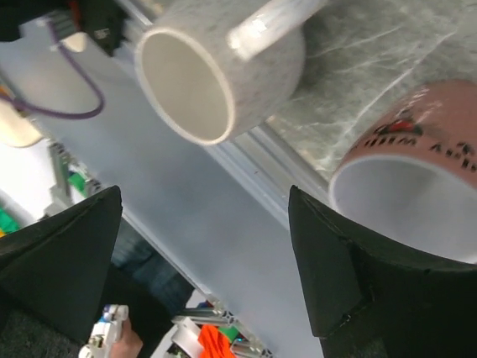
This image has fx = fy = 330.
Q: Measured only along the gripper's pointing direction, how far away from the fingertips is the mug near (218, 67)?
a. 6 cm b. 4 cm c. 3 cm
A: a
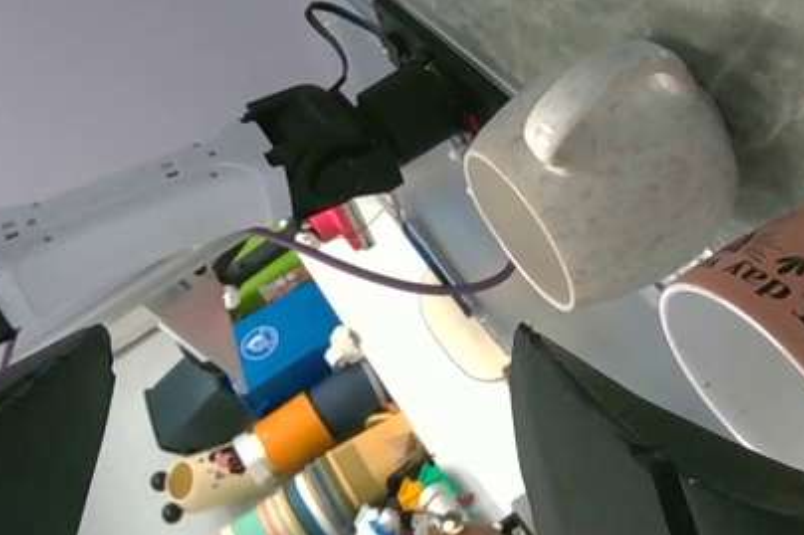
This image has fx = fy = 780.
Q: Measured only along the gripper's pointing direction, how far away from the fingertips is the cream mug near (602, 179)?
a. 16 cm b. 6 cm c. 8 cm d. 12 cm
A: d
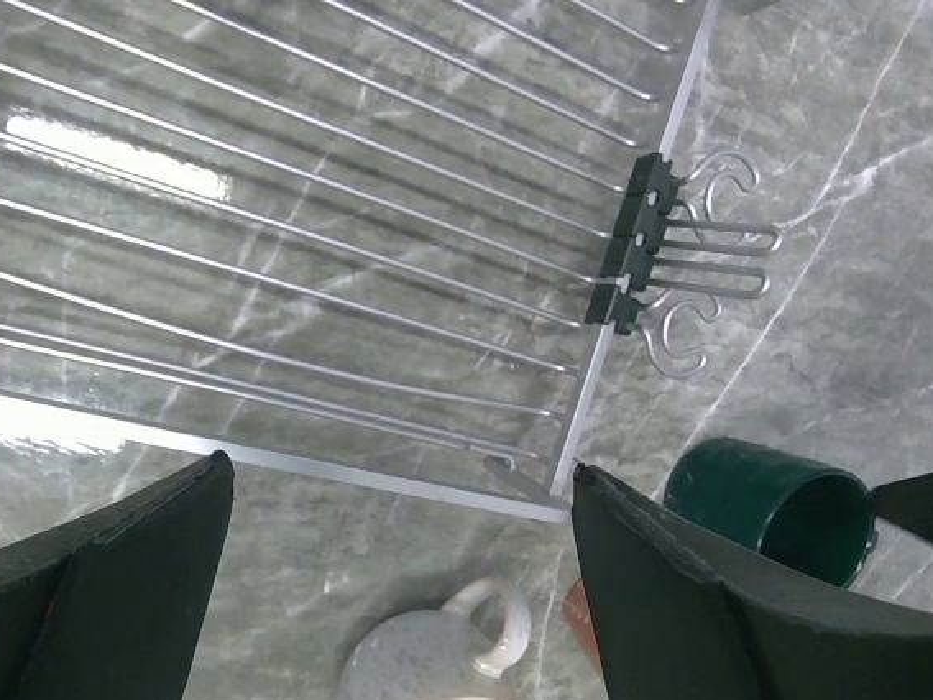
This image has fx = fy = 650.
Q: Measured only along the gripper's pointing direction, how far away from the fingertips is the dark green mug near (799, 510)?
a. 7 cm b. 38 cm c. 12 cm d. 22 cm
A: c
